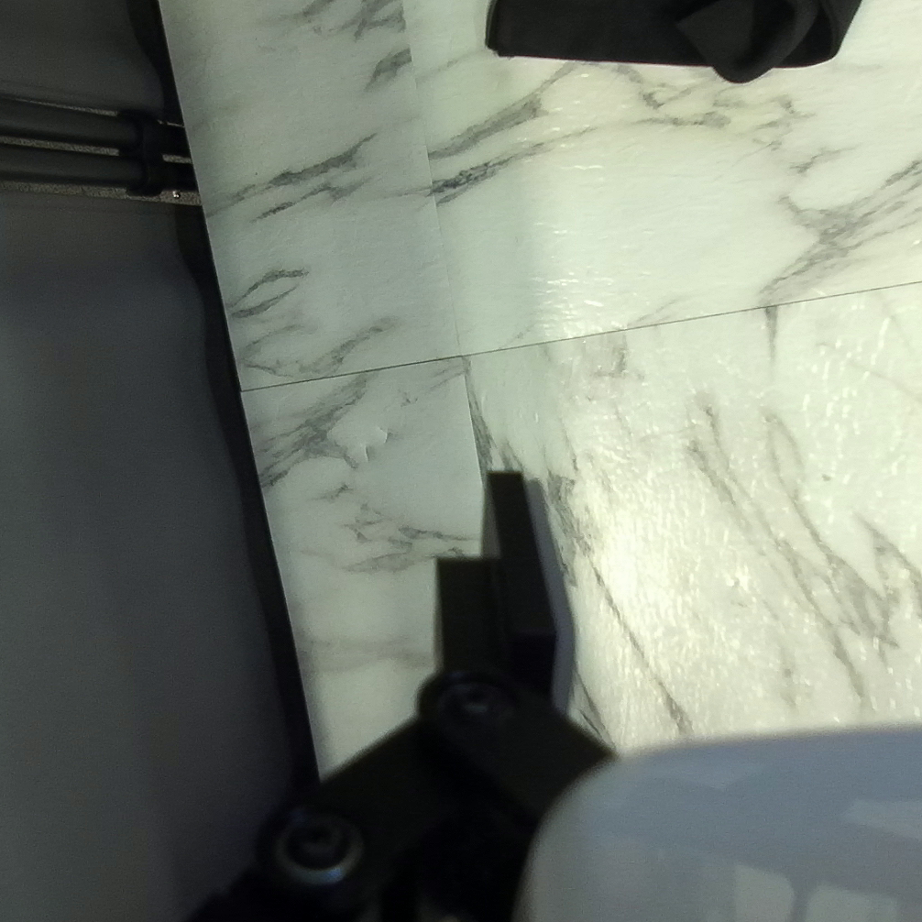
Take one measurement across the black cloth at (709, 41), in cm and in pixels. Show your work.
Physical size ~ 18.1 cm
Endpoints: (488, 41), (841, 41)
Apparent size = 841 - 488 = 353 px
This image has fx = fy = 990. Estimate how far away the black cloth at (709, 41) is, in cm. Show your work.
Distance from the camera = focal length * physical size / apparent size = 990 * 18.1 / 353 = 50.8 cm
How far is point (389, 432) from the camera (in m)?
0.632
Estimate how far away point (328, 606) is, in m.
0.679
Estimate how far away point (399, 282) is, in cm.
60.5
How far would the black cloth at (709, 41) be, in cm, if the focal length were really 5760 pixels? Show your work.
Distance from the camera = focal length * physical size / apparent size = 5760 * 18.1 / 353 = 295.3 cm
